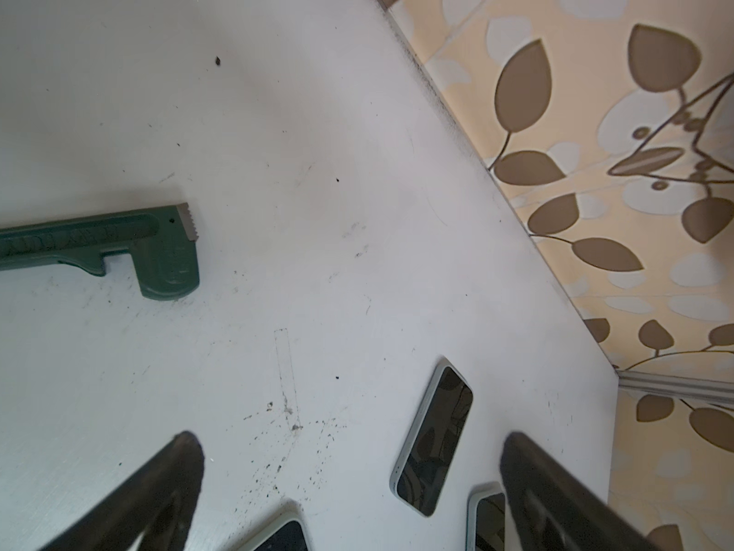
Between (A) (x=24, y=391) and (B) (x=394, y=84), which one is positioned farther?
(B) (x=394, y=84)

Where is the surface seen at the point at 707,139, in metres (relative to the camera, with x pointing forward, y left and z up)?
(0.393, -0.414, 0.155)

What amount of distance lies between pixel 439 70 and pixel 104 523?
543mm

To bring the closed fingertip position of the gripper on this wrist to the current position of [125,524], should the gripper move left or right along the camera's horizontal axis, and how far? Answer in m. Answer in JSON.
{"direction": "left", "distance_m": 0.046}

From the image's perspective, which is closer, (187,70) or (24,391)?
(24,391)

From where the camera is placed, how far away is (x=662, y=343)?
2.270 ft

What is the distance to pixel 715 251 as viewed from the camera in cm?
49.3

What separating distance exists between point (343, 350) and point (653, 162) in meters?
0.483

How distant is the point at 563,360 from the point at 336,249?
1.779 feet

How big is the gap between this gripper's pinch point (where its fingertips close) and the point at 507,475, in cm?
4.7

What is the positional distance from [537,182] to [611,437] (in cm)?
59.9

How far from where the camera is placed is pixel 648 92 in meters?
0.380

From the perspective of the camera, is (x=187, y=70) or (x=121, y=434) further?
(x=187, y=70)

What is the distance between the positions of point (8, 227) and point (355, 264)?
0.255 metres

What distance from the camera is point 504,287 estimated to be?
1.665 ft

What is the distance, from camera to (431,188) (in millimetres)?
421

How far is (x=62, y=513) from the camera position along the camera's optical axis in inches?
6.92

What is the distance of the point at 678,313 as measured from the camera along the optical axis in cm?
61.3

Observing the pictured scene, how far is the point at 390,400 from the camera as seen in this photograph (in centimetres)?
34.1

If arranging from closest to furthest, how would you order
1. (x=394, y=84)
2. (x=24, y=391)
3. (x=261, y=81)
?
(x=24, y=391) → (x=261, y=81) → (x=394, y=84)

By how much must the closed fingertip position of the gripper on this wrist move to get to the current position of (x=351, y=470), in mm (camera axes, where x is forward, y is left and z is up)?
(208, 11, -128)

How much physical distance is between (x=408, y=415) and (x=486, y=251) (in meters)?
0.267

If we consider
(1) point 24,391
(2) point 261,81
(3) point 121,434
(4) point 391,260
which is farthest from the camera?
(4) point 391,260

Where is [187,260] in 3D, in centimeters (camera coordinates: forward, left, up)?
(21.2, 12.8, 1.0)

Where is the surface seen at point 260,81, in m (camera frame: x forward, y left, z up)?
(0.282, 0.100, 0.170)

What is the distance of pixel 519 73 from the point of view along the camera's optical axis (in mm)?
421

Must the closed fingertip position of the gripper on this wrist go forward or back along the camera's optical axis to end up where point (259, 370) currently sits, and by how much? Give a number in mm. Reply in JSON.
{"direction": "forward", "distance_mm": 163}
